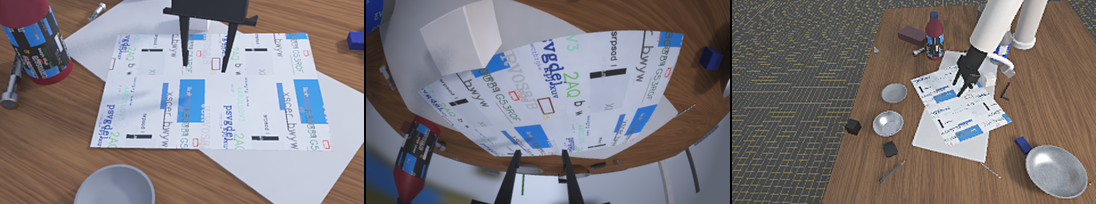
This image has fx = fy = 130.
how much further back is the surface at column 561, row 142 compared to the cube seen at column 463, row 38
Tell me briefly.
About 14.8cm further away.
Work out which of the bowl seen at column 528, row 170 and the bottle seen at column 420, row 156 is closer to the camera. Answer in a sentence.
The bottle is closer to the camera.
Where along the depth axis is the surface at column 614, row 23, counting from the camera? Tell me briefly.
Roughly 6.9cm.
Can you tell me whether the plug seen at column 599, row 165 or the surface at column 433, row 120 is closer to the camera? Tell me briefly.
Going with the surface at column 433, row 120.
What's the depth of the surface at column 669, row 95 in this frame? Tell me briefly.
About 11.7cm from the camera.
